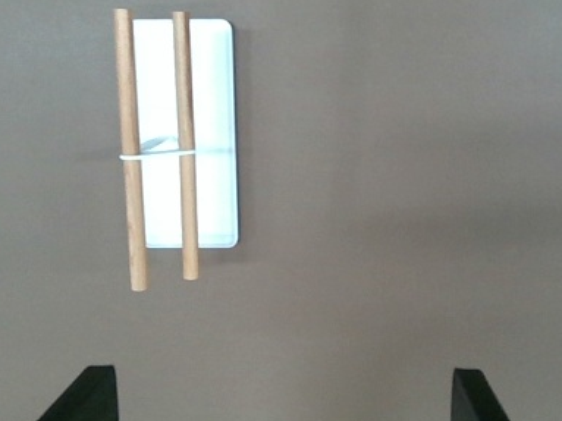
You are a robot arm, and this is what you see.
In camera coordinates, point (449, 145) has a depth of 0.596 m.
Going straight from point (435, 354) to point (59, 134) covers 0.482 m.
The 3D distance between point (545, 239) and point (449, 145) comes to 0.153 m.
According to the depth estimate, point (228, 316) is 0.653 m from the camera.
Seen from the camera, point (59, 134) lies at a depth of 0.617 m.
